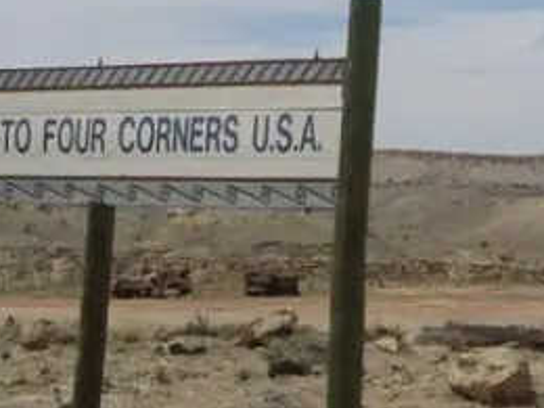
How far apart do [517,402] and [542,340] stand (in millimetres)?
4099

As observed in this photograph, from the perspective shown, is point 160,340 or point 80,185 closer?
point 80,185

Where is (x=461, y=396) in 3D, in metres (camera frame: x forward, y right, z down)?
(19.13, 1.79, 1.83)

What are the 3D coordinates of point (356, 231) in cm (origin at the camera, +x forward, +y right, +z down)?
(1168, 49, 16)

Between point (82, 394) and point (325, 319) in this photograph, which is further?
point (325, 319)

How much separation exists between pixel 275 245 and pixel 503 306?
2514 cm

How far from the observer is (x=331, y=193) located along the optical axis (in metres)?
11.9

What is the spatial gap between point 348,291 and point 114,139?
8.42 ft

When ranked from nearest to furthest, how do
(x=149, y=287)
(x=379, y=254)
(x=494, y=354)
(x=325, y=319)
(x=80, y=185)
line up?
(x=80, y=185), (x=494, y=354), (x=325, y=319), (x=149, y=287), (x=379, y=254)

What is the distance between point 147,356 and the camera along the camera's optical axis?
22.8 meters

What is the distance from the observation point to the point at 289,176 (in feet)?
39.9

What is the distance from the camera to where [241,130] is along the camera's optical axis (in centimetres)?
1259

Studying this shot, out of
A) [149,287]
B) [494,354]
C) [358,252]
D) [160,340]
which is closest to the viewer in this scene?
[358,252]

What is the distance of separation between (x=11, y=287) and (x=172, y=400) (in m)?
28.6

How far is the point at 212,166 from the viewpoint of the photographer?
12782 millimetres

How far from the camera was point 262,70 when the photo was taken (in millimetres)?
12516

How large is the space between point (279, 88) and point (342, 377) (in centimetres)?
185

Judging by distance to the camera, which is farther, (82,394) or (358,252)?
(82,394)

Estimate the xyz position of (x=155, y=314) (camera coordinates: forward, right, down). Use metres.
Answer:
(35.58, -2.02, 1.94)

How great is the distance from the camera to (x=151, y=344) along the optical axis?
2408 centimetres

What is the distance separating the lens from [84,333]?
1436 cm

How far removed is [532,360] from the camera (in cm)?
2118

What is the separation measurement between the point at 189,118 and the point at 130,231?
2306 inches
